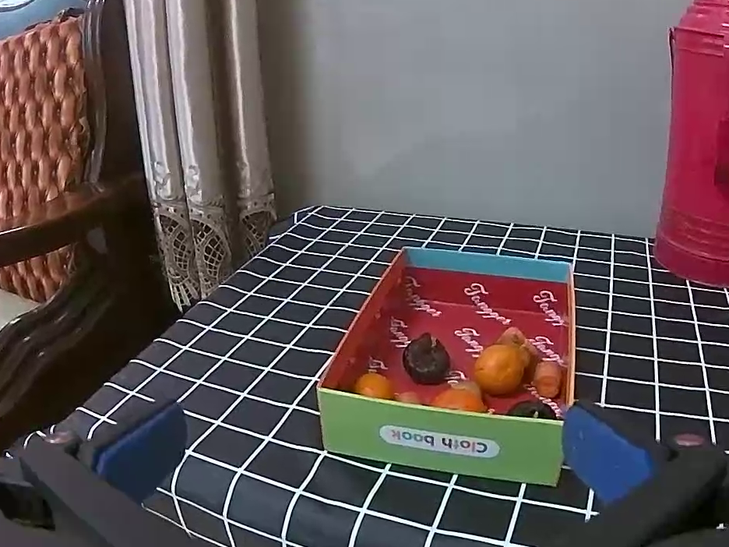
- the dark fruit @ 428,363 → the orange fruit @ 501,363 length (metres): 0.059
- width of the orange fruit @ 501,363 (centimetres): 3.9
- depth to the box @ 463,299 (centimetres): 55.5
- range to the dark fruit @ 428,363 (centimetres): 44.4
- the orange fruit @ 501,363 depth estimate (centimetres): 41.8
